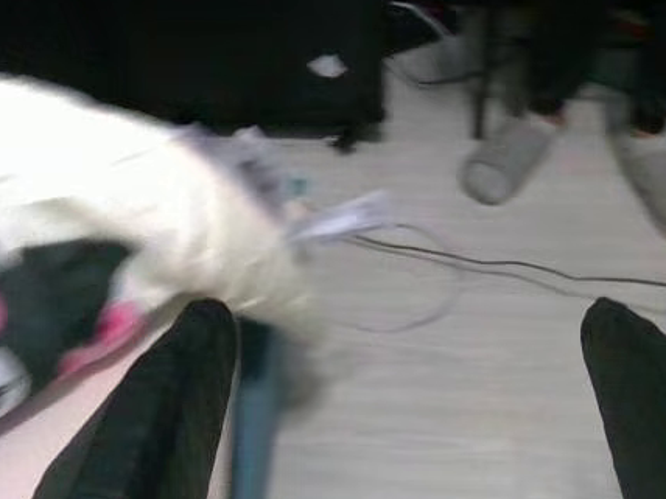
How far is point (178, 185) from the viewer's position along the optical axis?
1.380ft

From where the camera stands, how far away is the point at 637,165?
1.089m

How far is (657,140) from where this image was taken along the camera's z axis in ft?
3.489

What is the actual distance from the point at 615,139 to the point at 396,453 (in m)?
0.740

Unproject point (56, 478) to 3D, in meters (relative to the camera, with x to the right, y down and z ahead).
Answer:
(-0.028, 0.023, 0.068)

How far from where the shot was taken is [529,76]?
3.465 ft

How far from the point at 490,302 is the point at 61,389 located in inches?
26.90

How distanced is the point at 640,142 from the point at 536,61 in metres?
0.244

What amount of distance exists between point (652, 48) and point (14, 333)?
0.976 m

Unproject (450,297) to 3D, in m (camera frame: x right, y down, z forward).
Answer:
(0.180, 0.074, 0.976)

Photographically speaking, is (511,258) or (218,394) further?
(511,258)

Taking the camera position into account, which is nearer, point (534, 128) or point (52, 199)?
point (52, 199)

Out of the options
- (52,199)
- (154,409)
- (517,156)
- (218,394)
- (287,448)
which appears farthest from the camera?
(517,156)

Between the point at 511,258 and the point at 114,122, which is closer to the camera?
the point at 114,122

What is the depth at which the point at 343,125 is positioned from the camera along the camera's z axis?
3.753 ft

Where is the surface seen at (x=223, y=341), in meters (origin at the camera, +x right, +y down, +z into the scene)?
(-0.017, 0.014, 0.101)

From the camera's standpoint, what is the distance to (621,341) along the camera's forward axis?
0.306ft

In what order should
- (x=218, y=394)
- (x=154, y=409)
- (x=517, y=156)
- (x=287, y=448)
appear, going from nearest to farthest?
1. (x=154, y=409)
2. (x=218, y=394)
3. (x=287, y=448)
4. (x=517, y=156)

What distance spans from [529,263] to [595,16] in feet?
1.284

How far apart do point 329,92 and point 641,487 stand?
1045mm

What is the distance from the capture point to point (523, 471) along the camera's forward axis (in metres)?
0.826

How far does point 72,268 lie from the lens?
0.396 m

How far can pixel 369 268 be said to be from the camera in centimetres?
101.9
